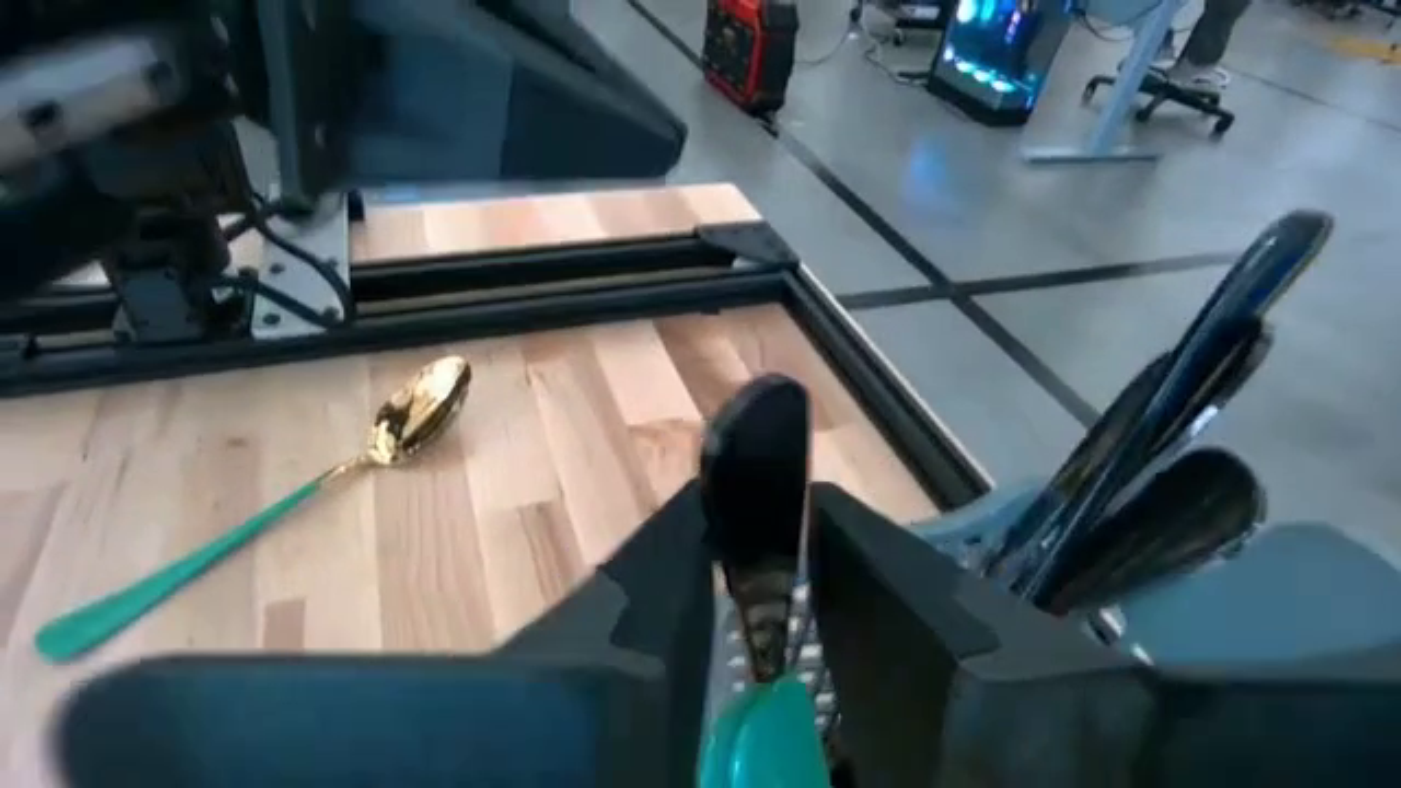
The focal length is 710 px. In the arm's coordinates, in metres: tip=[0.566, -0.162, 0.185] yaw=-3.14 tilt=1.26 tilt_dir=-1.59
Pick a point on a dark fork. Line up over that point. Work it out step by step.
Dark fork: at (758, 473)
Going straight down, the gripper lands at: (764, 511)
Error right in the image ~ -0.003 m
Error up in the image ~ -0.007 m, after correcting for the viewing angle (in raw pixels, the point is above the landing spot)
Image right, in the arm's axes = (cos(yaw), sin(yaw)) = (cos(-3.14), sin(-3.14)) = (-1.000, -0.002)
Image up, in the arm's axes = (-sin(yaw), cos(yaw)) = (0.002, -1.000)
Move = error right * image right + error up * image up = -0.003 * (-1.000, -0.002) + (-0.007) * (0.002, -1.000) = (0.003, 0.007) m
Goal = tip + move = (0.566, -0.162) + (0.003, 0.007) = (0.569, -0.155) m
Length of the move = sqrt(0.003**2 + 0.007**2) = 0.008 m
Lined up before moving (within 0.02 m)? 0.008 < 0.02, so yes
